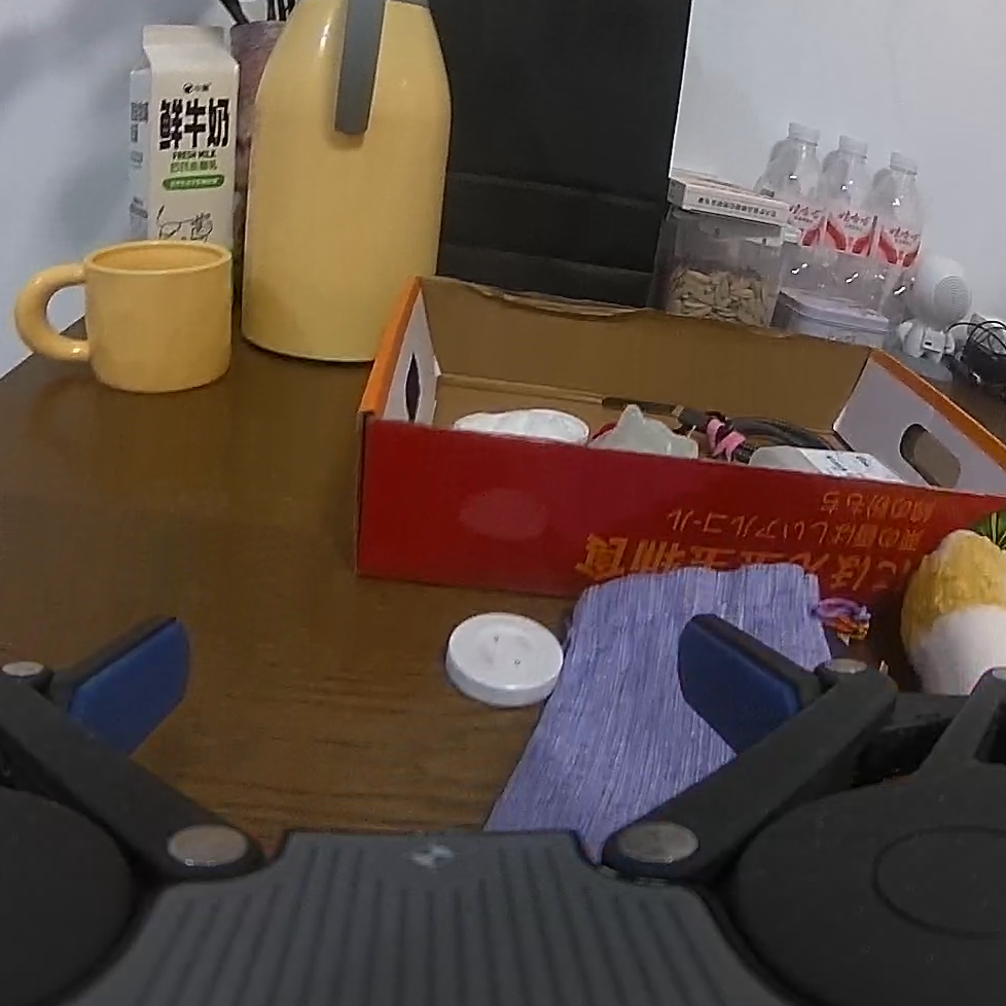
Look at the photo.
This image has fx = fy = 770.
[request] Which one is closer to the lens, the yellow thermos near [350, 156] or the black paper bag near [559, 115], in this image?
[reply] The yellow thermos
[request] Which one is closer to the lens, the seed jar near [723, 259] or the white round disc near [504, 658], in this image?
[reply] The white round disc
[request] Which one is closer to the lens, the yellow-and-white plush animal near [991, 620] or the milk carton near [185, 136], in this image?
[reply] The yellow-and-white plush animal
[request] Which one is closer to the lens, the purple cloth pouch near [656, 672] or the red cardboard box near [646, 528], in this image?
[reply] The purple cloth pouch
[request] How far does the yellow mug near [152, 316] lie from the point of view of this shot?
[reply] About 43.0 cm
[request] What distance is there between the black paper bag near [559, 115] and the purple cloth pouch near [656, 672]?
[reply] About 49.7 cm
